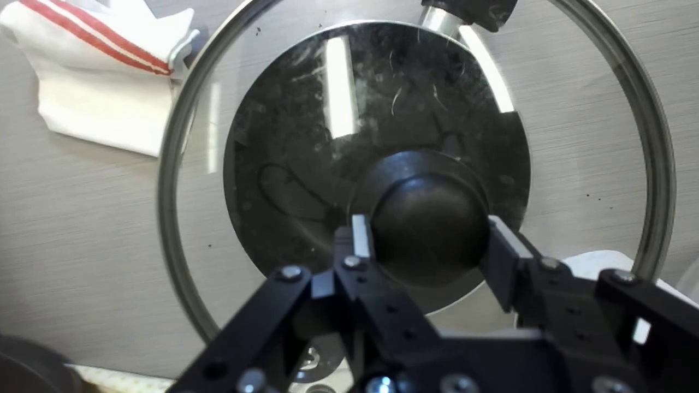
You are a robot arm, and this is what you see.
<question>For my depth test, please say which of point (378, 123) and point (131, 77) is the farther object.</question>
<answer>Point (131, 77).</answer>
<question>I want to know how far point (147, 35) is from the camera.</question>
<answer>35.3 cm.</answer>
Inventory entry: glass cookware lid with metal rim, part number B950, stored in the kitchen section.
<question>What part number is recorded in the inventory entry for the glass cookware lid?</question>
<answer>The recorded part number is B950.</answer>
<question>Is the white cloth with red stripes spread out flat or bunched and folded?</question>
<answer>The cloth is bunched and folded.</answer>
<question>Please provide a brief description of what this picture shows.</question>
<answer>A black gripper is positioned at the dark knob of a round glass lid with a metal rim, above a dark round pan on a grey surface with a red-striped white cloth nearby.</answer>
